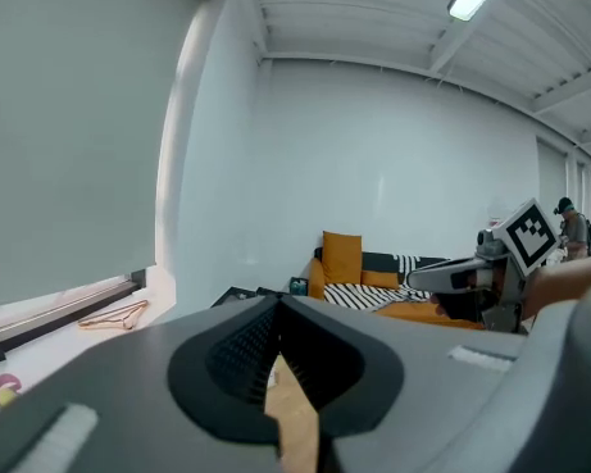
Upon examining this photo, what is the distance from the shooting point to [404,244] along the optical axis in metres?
1.998

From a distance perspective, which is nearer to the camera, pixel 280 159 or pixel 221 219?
pixel 221 219

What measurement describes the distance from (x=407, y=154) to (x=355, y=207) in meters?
0.829

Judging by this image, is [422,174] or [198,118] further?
[422,174]

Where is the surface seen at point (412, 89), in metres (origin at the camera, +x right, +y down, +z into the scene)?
(1.438, -1.656, 1.696)

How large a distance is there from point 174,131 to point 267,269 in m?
1.620

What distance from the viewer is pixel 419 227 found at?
1.959m

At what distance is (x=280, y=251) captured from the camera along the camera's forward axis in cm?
208.0

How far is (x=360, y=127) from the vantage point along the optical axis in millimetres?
1822

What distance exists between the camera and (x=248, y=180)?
1965 millimetres

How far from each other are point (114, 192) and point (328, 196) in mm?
1773

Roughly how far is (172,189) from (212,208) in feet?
1.340

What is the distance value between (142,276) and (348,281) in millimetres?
1652

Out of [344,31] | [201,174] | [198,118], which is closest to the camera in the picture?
[198,118]

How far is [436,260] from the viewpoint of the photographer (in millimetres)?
1959

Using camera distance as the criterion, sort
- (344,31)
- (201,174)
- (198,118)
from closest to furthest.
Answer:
(198,118)
(201,174)
(344,31)

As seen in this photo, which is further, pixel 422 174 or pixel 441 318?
pixel 422 174

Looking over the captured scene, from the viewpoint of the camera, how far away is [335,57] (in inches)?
60.96

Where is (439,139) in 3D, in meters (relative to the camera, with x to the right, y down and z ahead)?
(1.685, -1.035, 1.780)

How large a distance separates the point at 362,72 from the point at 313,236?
1.996 m

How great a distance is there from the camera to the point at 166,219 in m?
0.965

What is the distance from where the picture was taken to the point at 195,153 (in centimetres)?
98.9

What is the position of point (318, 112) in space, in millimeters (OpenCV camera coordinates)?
(276, -1333, 1815)
